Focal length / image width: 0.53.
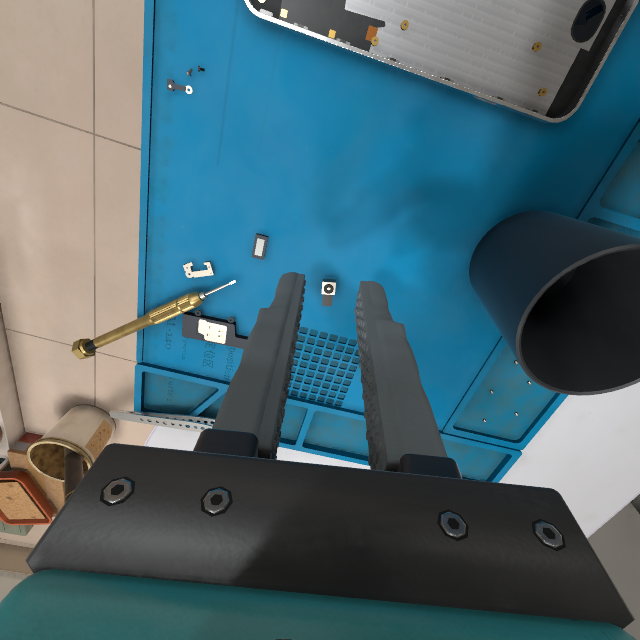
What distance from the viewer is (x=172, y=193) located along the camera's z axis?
7.50 inches

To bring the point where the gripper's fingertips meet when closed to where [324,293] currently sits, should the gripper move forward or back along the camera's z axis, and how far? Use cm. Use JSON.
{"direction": "forward", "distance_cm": 4.4}

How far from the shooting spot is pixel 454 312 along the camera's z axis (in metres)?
0.221

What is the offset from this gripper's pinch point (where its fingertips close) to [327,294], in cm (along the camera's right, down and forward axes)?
(-0.1, -0.3, 4.4)

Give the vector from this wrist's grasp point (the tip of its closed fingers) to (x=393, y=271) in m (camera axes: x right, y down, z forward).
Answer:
(0.039, -0.016, 0.041)

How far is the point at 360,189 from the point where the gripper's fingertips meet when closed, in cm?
6.2

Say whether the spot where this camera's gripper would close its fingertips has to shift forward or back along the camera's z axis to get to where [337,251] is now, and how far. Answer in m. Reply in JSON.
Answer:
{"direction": "forward", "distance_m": 0.036}

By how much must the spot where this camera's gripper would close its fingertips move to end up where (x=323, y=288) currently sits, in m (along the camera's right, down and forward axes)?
(-0.003, -0.006, 0.043)

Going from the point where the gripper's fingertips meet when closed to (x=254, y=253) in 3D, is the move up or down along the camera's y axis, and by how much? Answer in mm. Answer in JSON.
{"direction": "up", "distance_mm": 26}

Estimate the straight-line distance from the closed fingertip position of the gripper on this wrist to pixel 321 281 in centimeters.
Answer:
4.7

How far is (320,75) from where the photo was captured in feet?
0.534

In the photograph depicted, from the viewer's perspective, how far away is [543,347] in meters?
0.181

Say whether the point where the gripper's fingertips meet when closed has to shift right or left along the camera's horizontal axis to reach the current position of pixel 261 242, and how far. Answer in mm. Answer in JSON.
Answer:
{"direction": "left", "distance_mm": 38}

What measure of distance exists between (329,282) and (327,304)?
17mm

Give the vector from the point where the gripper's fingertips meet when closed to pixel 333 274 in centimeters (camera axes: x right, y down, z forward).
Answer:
(0.3, -1.4, 4.3)

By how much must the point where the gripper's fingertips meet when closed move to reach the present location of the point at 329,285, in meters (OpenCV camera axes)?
(0.001, -0.008, 0.040)

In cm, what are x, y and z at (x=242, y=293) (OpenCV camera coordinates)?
(-4.8, -1.7, 21.9)

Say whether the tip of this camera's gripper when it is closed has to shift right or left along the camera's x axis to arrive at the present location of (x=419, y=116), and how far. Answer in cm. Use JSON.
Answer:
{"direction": "right", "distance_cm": 4.3}
